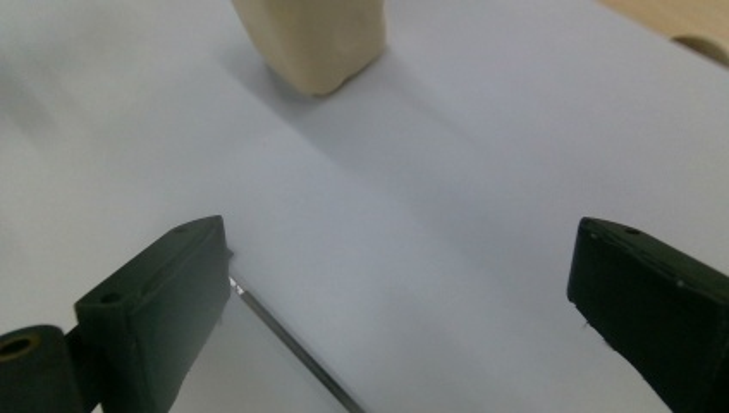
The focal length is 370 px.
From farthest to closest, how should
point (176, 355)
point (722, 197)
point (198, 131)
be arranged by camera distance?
point (198, 131) → point (722, 197) → point (176, 355)

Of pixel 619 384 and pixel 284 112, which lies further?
pixel 284 112

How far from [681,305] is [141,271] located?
9.5 cm

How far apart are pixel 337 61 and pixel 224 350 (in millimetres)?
195

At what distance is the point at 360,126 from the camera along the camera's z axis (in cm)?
26.4

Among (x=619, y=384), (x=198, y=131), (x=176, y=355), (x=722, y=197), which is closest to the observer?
(x=176, y=355)

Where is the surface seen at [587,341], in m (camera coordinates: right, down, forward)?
(0.118, 0.071, 0.195)

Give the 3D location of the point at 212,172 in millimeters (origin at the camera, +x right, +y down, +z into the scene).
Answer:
(-107, -24, 265)

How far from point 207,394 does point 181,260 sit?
0.18 m

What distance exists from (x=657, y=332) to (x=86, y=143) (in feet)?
1.17

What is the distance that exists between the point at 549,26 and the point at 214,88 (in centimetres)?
26.1

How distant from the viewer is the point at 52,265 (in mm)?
253

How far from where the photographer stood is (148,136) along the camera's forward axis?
0.28 metres

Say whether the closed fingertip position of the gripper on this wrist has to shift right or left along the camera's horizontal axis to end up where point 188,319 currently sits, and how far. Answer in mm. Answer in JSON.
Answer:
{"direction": "left", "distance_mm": 43}

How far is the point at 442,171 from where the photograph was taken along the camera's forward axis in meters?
0.24

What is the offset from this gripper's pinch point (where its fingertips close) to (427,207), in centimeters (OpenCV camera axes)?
(3.1, -0.8, 12.2)

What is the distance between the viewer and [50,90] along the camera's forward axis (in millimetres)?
317

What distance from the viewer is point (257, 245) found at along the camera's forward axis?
240 mm

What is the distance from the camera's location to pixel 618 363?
0.19 meters

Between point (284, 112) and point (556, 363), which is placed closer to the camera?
point (556, 363)

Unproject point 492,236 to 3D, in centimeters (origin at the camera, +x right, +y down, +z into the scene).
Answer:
(7.7, 1.8, 22.3)

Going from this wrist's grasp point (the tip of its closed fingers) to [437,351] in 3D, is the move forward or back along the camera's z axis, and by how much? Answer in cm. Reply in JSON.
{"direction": "forward", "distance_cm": 9.0}

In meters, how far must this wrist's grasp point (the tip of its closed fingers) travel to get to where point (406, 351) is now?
0.12

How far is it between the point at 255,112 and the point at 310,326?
0.531ft

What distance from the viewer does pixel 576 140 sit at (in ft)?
0.78

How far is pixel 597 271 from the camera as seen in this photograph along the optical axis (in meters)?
0.08
